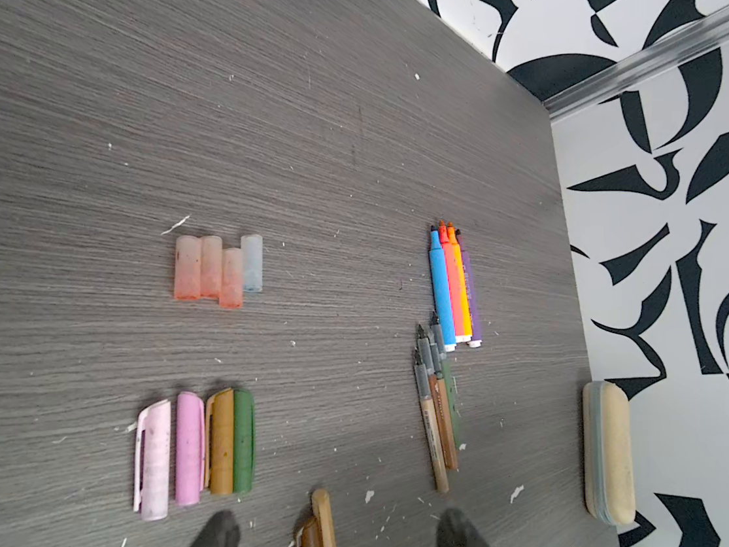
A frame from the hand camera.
Let me check the distance from the spot at <408, 355> to the spot at <481, 123>. Use centimetres. Number only.

36.0

between the spot at <481, 123> and the spot at <327, 519> which is further from camera

spot at <481, 123>

I'd like to know the distance between the spot at <339, 211> and the spot at <268, 264>. Use centimetres. Number only.

9.3

